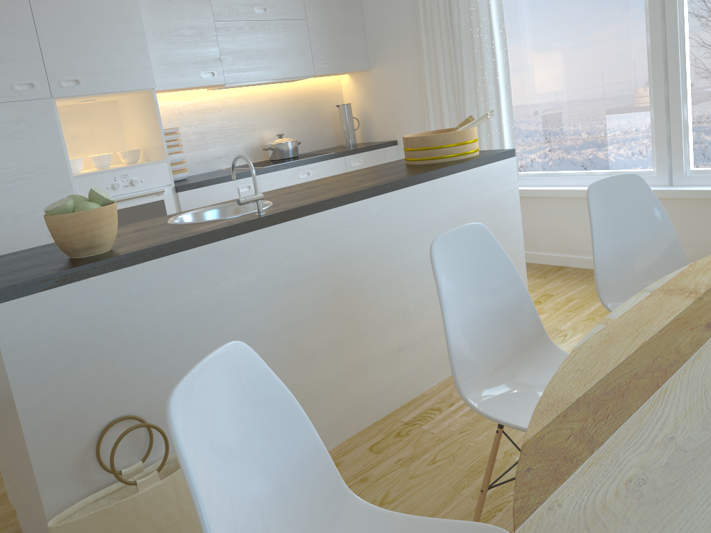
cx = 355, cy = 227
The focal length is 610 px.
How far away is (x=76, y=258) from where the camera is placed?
184cm

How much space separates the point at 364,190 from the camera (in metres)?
2.42

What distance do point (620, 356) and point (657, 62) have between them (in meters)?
2.90

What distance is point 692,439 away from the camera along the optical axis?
2.96 feet

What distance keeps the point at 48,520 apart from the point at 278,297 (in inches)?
36.7

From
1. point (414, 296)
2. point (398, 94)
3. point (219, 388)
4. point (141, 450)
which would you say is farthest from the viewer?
point (398, 94)

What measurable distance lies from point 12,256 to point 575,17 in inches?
134

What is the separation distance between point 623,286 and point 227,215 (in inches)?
60.9

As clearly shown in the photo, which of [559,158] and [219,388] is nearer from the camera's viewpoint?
[219,388]

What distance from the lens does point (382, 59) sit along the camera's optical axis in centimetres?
500

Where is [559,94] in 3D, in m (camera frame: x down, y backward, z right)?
(-0.88, -4.05, 1.35)

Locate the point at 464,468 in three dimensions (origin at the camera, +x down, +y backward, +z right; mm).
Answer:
(835, -2127, 376)

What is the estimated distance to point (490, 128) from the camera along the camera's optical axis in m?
4.27

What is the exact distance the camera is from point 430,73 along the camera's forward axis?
15.1 ft

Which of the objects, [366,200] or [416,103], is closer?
[366,200]

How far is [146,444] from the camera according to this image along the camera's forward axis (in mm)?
1866

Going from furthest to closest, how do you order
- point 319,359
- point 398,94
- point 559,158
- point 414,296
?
point 398,94, point 559,158, point 414,296, point 319,359

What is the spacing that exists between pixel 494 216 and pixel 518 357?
1.32 m

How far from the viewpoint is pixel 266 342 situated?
2.14 metres

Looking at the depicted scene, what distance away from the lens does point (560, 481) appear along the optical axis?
85 cm

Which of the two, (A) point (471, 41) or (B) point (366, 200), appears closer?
(B) point (366, 200)

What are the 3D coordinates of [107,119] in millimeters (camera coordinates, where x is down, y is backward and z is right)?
(-717, -4075, -1646)

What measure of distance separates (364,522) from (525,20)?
3.68 meters
